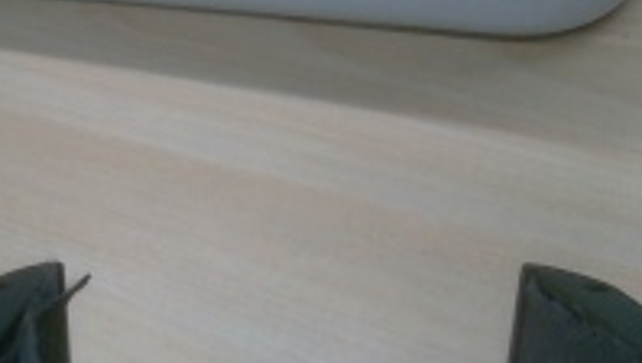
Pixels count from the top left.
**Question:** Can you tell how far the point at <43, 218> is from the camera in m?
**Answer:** 0.210

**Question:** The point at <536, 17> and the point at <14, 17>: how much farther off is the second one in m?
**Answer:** 0.073

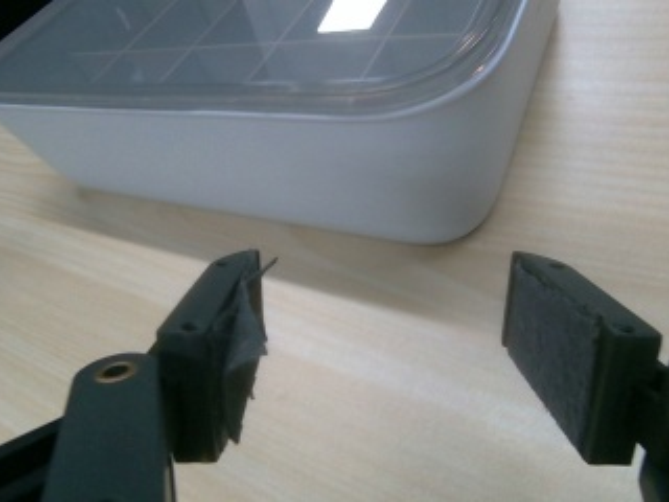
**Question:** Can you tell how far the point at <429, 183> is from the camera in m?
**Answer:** 0.171

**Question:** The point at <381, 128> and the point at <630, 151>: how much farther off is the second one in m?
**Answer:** 0.050

